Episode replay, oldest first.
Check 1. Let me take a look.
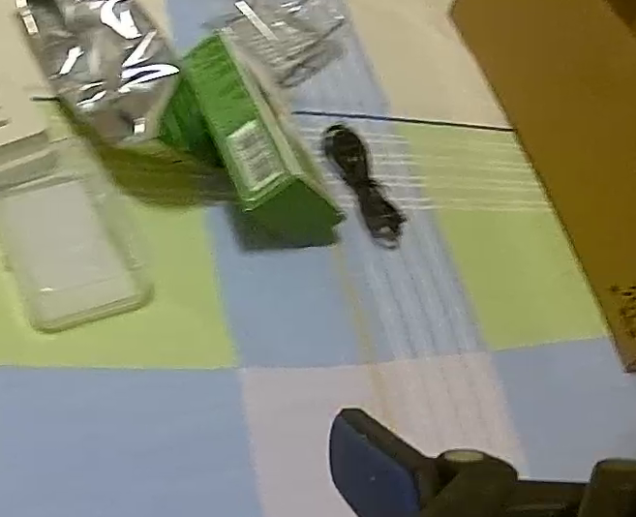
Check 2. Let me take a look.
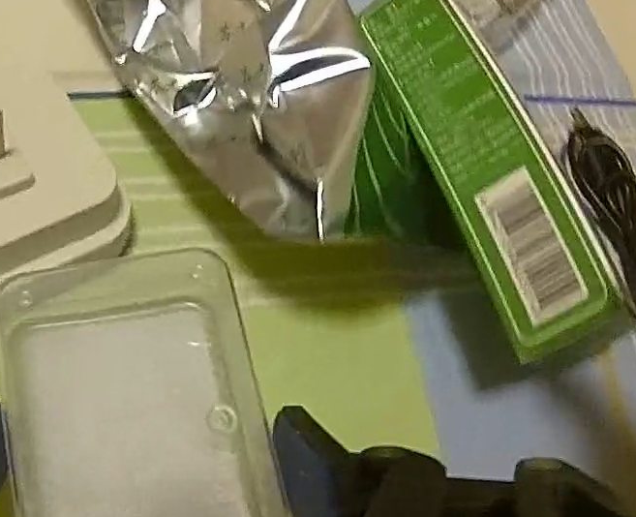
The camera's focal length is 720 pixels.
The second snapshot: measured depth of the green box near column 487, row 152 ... 7.4 inches
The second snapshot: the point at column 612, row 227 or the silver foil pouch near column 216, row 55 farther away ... the point at column 612, row 227
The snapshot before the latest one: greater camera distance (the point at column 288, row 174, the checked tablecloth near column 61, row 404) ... the point at column 288, row 174
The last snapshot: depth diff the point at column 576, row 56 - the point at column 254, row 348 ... 4.1 inches
